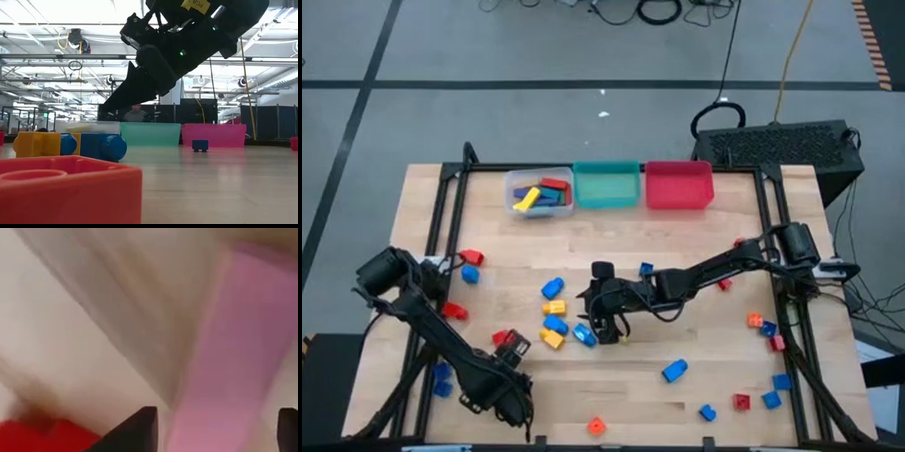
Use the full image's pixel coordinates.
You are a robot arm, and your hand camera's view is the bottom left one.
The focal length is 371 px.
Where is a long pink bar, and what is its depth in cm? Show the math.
Location: (241, 356)
Endpoints: (196, 347), (274, 377)
Apparent size = sqrt((274 - 196)^2 + (377 - 347)^2) = 84 px
Real size: about 2.6 cm
Distance from the camera = focal length * real size / apparent size = 371 * 2.6 / 84 = 11.5 cm
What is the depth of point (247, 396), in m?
0.120
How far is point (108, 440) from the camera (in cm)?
8.3
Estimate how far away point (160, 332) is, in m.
0.118
